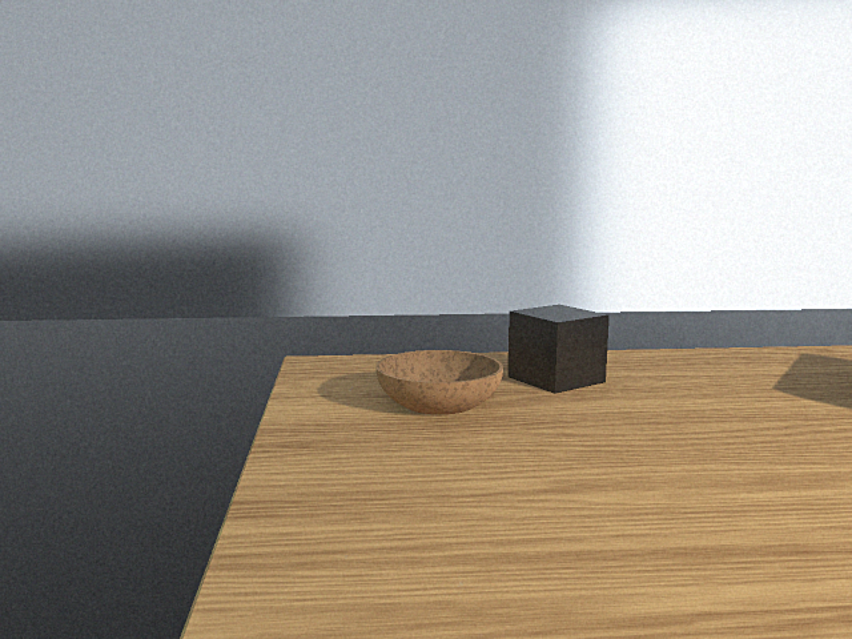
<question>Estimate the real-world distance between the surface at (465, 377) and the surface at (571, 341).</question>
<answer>About 9 centimetres</answer>
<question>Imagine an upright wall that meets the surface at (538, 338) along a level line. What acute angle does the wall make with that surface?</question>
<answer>About 0 degrees</answer>
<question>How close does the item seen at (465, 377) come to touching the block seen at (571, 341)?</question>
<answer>About 4 centimetres</answer>
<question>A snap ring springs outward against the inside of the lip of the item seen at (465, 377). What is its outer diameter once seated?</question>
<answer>About 9 centimetres</answer>
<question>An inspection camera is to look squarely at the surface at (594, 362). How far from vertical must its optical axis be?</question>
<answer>About 90 degrees</answer>
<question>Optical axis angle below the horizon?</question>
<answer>About 11 degrees</answer>
